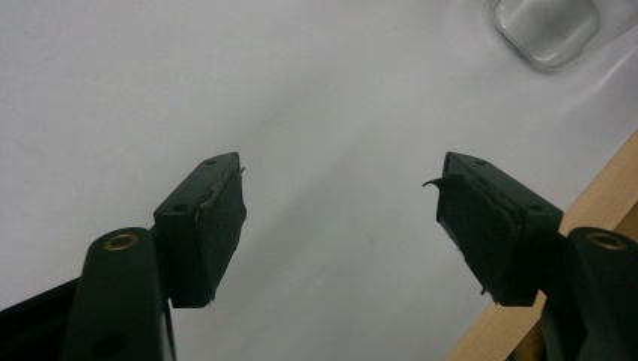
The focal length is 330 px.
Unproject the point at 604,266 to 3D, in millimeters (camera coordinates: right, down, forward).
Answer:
(52, 16, 60)

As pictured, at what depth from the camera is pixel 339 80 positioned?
218mm

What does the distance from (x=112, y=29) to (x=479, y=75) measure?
25.2 centimetres

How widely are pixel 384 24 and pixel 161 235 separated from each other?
0.214 metres

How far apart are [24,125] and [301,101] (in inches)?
6.82

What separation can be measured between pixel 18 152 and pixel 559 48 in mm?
365

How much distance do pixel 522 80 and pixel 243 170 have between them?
0.657 feet

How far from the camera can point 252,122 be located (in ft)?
0.686

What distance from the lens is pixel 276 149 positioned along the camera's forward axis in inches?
8.12

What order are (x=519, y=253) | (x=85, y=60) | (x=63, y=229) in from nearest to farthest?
1. (x=519, y=253)
2. (x=63, y=229)
3. (x=85, y=60)

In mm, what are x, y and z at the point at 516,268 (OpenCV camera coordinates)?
(45, 20, 73)

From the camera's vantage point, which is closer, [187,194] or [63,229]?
[187,194]

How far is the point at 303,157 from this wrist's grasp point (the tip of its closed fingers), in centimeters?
10.0

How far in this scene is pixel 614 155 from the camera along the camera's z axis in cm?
21.8

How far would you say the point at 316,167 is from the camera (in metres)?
0.205

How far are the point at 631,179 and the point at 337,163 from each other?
0.649 feet

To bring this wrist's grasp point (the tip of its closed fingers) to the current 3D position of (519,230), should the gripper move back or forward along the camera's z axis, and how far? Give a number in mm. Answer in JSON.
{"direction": "back", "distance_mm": 38}

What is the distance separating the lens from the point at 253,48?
220 mm

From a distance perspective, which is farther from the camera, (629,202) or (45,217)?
(629,202)

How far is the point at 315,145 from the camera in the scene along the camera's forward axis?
0.683 ft

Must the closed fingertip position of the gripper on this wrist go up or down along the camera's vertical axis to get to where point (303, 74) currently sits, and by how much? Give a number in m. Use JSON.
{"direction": "up", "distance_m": 0.066}

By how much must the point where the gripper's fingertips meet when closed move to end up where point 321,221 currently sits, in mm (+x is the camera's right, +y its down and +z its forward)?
(-3, 29, 90)

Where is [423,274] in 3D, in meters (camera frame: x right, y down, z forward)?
(0.062, 0.056, 0.194)

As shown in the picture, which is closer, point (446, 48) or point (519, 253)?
point (519, 253)

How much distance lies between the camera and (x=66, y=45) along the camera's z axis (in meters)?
0.214

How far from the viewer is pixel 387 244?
0.647ft

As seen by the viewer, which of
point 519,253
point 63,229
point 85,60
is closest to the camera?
point 519,253
